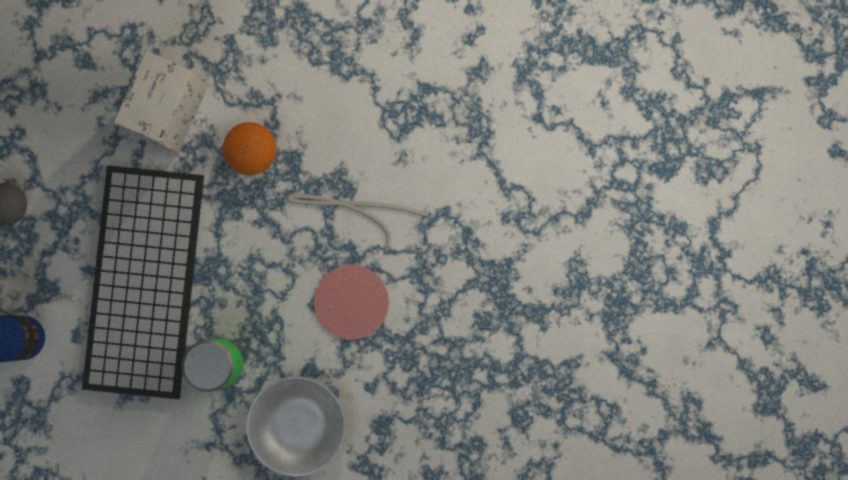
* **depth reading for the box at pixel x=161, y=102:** 2.1 m
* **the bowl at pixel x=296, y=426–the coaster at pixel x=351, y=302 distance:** 0.2 m
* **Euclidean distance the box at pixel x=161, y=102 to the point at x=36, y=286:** 0.3 m
